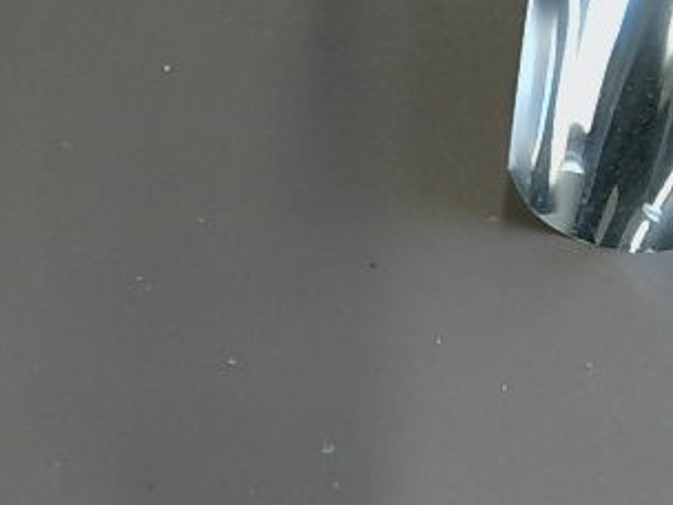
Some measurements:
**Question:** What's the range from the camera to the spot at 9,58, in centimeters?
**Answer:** 34.8 centimeters.

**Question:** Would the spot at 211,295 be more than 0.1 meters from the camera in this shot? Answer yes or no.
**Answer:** Yes.

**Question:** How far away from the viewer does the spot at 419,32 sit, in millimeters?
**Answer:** 331 millimeters.

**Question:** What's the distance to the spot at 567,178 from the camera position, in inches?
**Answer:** 12.1 inches.

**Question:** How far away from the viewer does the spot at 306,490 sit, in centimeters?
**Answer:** 33.2 centimeters.

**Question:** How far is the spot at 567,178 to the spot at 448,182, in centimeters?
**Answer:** 4.0 centimeters.

